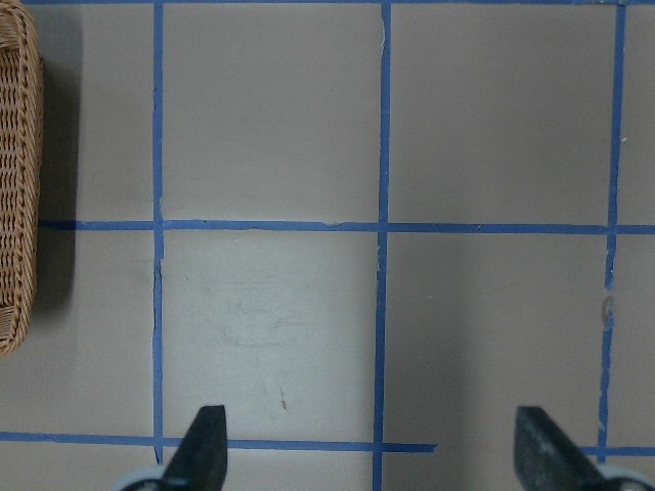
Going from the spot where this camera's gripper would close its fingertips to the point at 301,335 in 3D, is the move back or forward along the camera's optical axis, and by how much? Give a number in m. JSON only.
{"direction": "forward", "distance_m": 0.350}

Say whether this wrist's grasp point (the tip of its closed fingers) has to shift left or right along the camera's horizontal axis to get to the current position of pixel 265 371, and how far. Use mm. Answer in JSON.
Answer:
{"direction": "left", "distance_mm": 82}

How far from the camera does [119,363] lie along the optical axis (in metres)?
0.515

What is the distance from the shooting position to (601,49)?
491 millimetres

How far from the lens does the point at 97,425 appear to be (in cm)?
51.8

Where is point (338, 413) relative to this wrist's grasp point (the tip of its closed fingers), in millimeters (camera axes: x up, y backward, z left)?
(-122, -352, 4)

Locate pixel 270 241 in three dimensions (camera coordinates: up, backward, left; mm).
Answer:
(6, -506, 63)

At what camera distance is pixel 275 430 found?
0.515 metres

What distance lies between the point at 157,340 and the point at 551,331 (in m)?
0.422

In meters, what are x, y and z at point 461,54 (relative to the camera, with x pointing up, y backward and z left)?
(0.201, -0.494, -0.136)

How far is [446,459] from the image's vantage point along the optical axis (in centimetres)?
51.2

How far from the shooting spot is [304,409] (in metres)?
0.513

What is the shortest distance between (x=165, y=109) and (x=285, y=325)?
263 millimetres

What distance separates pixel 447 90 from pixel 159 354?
41.7 cm

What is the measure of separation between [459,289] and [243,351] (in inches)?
9.46

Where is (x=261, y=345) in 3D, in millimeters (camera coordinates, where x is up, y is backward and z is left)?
(-105, -511, 74)

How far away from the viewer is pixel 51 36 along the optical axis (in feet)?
1.649

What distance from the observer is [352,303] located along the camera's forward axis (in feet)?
1.665

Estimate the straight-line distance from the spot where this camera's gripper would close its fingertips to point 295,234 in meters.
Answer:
0.356

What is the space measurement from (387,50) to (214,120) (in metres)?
0.196

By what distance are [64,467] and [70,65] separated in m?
0.438

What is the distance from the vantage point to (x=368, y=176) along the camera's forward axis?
1.645 ft
